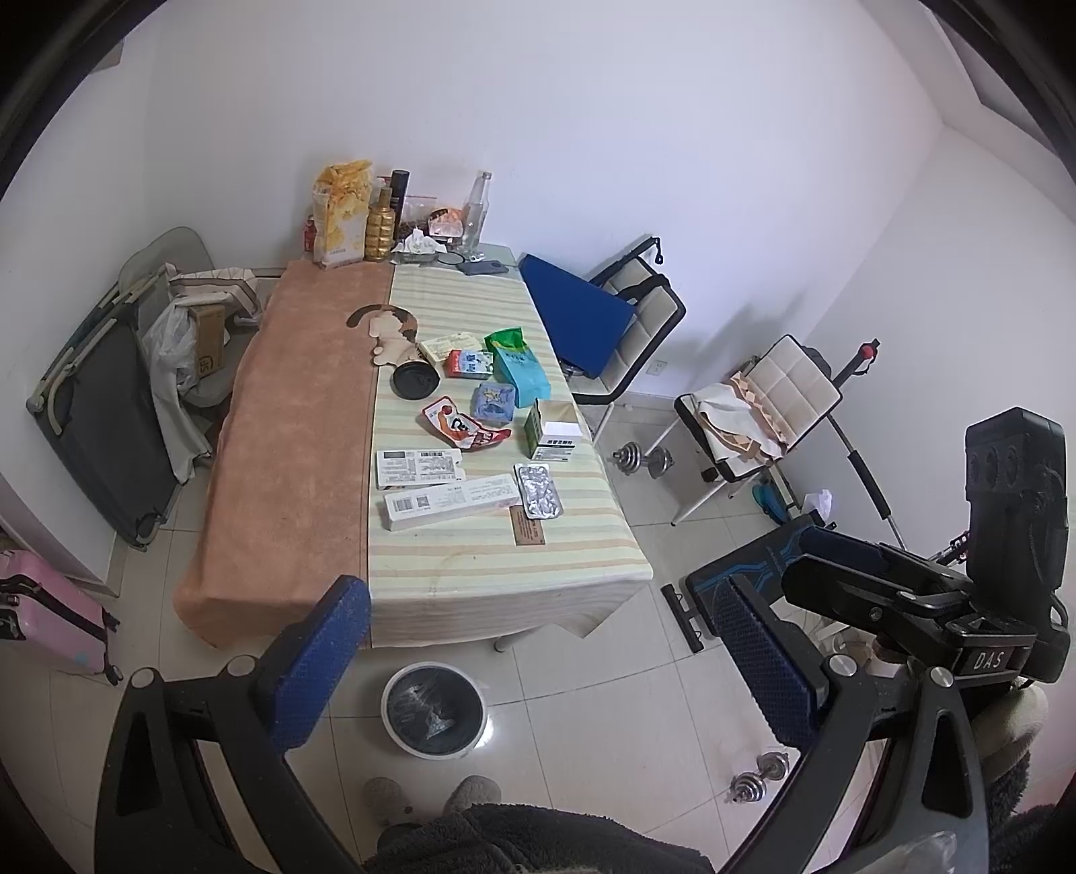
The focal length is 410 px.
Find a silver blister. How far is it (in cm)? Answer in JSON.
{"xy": [538, 492], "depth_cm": 72.2}
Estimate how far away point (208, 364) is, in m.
0.898
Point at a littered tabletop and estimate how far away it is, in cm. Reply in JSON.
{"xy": [471, 559], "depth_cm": 60.4}
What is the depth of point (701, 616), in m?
1.497
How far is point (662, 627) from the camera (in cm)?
145.7
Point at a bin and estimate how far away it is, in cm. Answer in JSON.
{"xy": [434, 709], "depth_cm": 98.4}
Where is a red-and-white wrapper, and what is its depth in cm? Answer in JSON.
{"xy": [460, 424], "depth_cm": 74.7}
